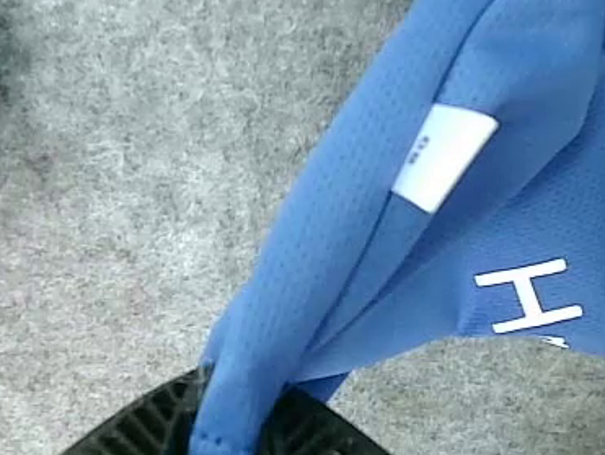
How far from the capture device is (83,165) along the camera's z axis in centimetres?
18.1

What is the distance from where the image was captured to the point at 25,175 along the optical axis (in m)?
0.181

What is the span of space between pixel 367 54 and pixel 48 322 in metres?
0.108

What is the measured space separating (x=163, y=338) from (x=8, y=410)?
0.167 ft

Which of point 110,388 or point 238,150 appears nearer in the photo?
point 238,150

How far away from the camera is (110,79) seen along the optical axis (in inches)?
6.84

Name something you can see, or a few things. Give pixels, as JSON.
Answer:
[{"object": "white label", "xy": [441, 154]}]

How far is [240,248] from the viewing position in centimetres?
19.0

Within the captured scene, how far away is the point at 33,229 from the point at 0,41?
46mm

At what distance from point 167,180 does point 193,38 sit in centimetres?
3.5

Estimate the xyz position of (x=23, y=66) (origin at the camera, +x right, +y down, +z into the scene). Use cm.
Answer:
(-6.5, -3.8, 17.2)

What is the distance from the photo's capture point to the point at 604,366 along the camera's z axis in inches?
8.17

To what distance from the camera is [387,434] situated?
0.213 meters

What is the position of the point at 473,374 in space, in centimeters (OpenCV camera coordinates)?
(4.7, 4.1, 20.8)

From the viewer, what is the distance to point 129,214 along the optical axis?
0.608ft

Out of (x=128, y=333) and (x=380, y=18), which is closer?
(x=380, y=18)

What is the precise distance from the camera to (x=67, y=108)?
176mm
